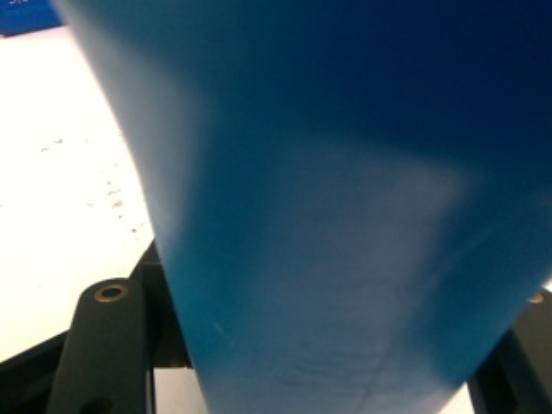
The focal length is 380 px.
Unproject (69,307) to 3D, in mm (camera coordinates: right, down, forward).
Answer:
(-94, 46, 166)

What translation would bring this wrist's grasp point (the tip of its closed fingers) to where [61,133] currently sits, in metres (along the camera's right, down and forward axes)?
(-0.149, -0.056, 0.134)

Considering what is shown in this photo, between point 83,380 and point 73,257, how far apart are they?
0.149 metres

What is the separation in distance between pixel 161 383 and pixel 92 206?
0.109 meters

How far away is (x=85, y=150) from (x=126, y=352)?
21.1 centimetres

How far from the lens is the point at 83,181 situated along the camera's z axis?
8.58 inches

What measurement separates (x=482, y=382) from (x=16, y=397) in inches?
3.27

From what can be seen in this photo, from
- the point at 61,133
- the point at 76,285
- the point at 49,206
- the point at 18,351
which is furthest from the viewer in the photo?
the point at 61,133

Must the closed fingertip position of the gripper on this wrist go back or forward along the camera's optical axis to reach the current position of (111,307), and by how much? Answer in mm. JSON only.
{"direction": "back", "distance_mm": 43}

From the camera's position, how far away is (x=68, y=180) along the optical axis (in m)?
0.219

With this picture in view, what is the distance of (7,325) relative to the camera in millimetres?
159

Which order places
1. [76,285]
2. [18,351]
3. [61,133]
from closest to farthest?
[18,351] → [76,285] → [61,133]

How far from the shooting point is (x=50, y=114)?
0.855 ft

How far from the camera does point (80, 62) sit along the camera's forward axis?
31.0 centimetres

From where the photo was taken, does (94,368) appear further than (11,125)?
No

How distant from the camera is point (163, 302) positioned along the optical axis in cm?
8.1

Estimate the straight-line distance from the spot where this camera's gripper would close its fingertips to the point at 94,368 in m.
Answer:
0.067

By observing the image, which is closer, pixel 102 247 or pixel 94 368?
pixel 94 368

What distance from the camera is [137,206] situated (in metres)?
0.208

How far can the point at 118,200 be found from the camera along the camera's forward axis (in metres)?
0.210

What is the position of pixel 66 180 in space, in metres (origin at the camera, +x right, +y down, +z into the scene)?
(-0.126, -0.016, 0.219)

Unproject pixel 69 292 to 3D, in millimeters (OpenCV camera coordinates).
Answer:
(-97, 40, 171)

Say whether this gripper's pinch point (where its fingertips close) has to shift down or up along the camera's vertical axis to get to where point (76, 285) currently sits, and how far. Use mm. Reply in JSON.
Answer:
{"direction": "down", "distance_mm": 31}

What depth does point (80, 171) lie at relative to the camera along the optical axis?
0.224 meters

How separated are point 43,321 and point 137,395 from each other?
0.454ft

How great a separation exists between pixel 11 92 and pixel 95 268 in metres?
0.193

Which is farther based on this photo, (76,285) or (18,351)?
(76,285)
